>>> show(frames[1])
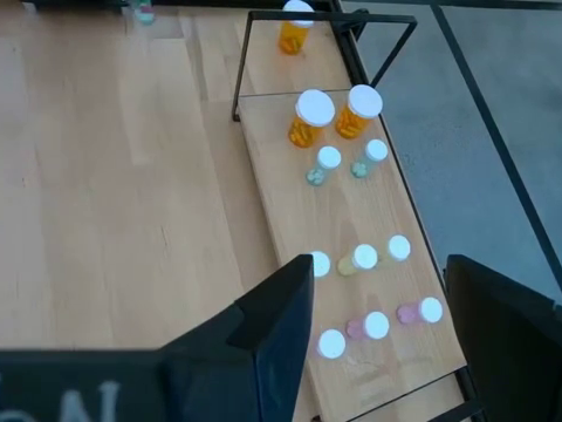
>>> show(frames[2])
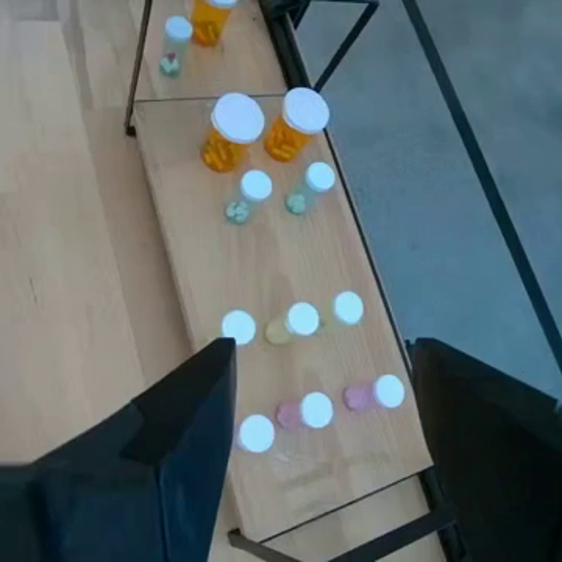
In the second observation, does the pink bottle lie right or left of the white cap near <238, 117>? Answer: right
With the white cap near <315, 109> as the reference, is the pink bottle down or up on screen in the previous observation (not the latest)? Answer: down
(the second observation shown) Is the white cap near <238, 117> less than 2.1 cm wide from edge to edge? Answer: no
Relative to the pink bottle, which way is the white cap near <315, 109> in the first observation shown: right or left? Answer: left
